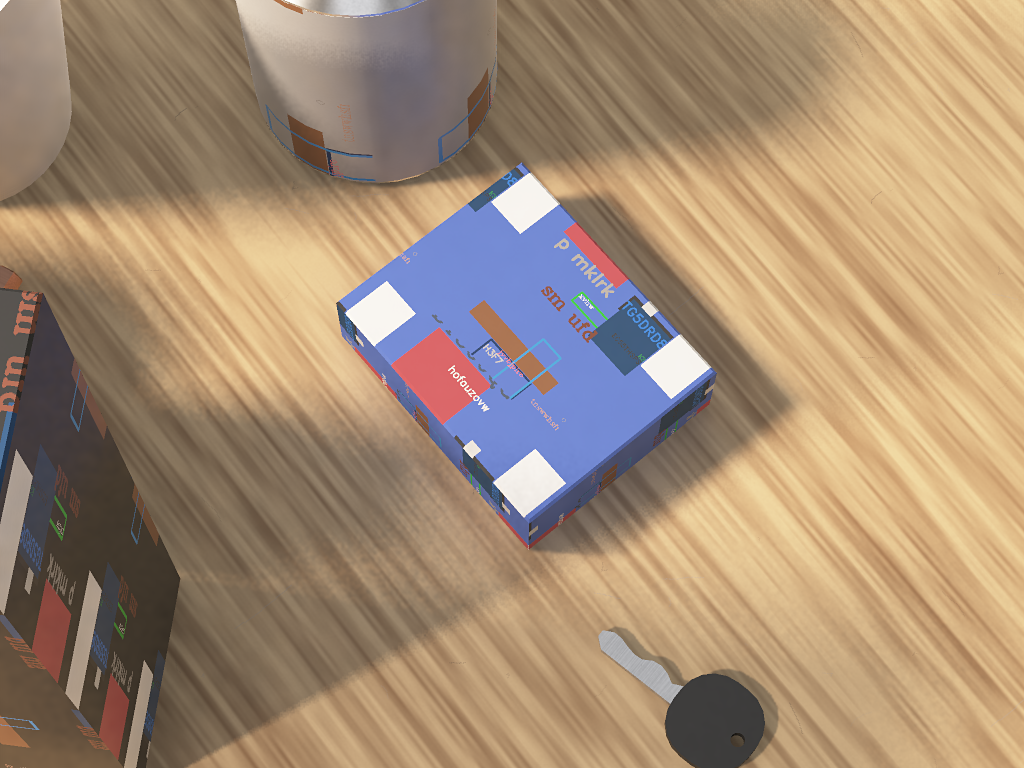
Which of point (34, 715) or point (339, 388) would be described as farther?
point (339, 388)

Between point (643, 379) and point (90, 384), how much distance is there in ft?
0.533

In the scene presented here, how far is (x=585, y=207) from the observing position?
2.325 ft

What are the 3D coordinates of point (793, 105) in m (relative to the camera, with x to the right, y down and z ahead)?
(0.086, -0.085, 0.721)

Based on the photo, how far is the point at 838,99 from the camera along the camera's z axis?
0.721m

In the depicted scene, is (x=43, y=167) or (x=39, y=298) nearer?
(x=39, y=298)

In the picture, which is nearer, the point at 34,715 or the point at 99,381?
the point at 34,715

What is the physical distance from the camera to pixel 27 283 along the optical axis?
2.295 feet

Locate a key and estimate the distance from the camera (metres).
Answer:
(697,709), 0.652 metres

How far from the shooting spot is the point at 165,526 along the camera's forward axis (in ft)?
2.209

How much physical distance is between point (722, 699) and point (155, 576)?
160mm

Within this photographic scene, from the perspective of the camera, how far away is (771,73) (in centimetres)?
72.4

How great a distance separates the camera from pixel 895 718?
2.148 feet

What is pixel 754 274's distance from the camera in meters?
0.701

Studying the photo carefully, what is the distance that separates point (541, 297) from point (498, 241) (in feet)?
0.070

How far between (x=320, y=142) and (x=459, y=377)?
84 mm

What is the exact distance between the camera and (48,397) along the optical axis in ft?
1.589

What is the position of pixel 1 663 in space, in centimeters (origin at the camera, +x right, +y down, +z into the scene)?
(-11.1, 6.1, 51.3)
